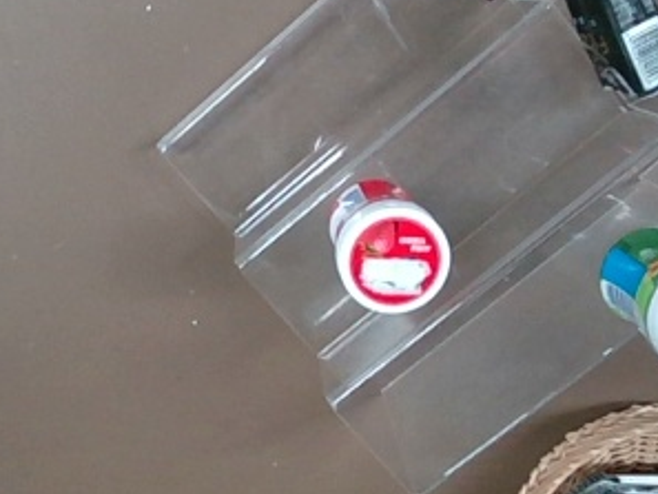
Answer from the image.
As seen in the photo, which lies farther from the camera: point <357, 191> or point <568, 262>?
Point <568, 262>
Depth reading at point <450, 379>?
Roughly 55.6 cm
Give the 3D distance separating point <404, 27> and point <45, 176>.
Roughly 24.6 cm
